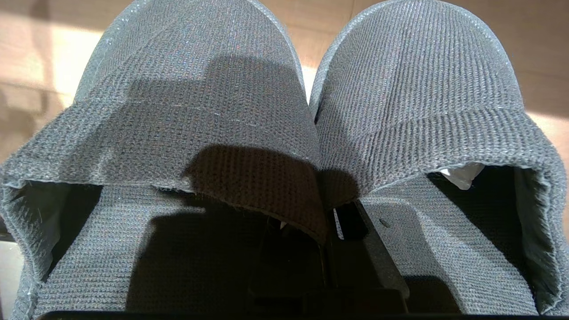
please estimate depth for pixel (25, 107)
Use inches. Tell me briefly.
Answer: Somewhere near 20.0 in.
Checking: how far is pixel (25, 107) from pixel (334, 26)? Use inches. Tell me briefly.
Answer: Best guess: 22.7 in.
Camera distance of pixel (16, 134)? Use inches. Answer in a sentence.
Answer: The camera is 20.1 in from pixel (16, 134).
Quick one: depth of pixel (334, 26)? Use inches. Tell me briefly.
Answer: 20.5 in, roughly.
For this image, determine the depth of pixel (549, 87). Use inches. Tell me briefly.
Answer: Roughly 21.4 in from the viewpoint.
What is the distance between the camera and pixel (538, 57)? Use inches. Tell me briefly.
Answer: About 21.2 in from the camera.
